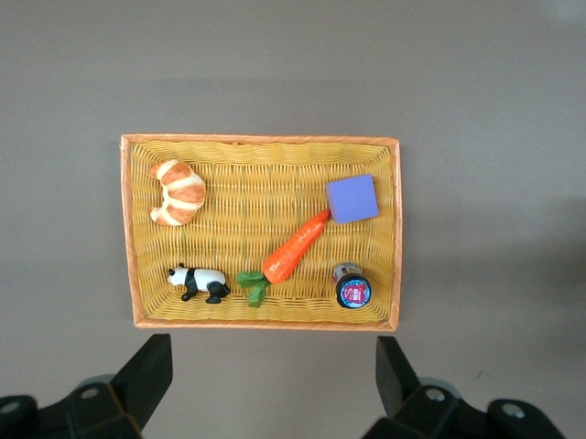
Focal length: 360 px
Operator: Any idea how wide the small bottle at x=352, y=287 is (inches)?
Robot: 1.8 in
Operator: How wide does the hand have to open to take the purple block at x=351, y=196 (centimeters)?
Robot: 6.6 cm
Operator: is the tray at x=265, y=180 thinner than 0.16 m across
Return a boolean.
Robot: false
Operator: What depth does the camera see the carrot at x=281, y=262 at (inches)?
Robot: 21.0 in
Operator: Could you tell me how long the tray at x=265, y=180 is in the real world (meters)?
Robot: 0.397 m
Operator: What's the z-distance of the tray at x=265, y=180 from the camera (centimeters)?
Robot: 56.2 cm
